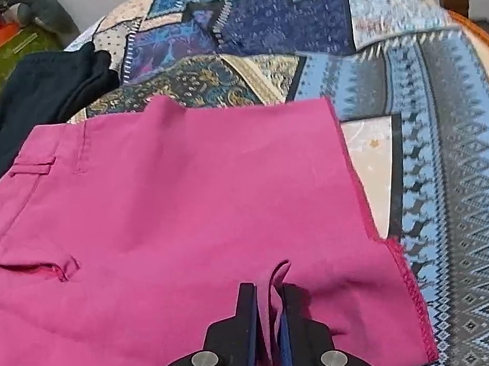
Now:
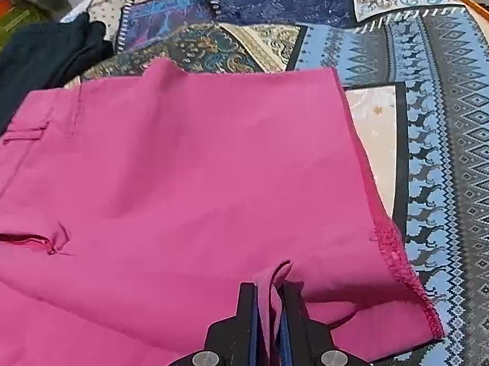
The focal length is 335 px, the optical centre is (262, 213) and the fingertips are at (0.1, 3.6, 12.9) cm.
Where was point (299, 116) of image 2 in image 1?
[297, 151]
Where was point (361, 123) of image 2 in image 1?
[357, 157]
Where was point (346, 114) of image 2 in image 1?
[343, 147]
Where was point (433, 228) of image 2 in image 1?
[424, 263]
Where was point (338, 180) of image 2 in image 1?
[335, 207]
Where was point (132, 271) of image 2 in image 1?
[137, 301]
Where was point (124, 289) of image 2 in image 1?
[130, 318]
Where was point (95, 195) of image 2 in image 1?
[102, 228]
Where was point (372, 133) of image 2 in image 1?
[367, 167]
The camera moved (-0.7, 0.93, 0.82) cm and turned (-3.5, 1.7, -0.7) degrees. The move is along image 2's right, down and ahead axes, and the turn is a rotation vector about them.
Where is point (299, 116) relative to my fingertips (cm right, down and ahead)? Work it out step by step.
Match in image 1: (297, 151)
Lens distortion: too large to triangulate
Depth: about 22.0 cm
Right of the camera: about 2.5 cm
Down from the camera: about -6.6 cm
From the fingertips = (right, down, depth) - fingertips = (2.5, -6.6, 22.0) - (0.1, 3.6, 12.9) = (2.4, -10.2, 9.1) cm
Would closing now pinch that exact spot? no
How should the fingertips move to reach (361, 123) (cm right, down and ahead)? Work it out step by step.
Match in image 1: (357, 157)
Lens distortion: too large to triangulate
Depth: about 21.5 cm
Right of the camera: about 6.7 cm
Down from the camera: about -6.1 cm
From the fingertips = (right, down, depth) - fingertips = (6.7, -6.1, 21.5) - (0.1, 3.6, 12.9) = (6.6, -9.7, 8.6) cm
Would closing now pinch that exact spot? no
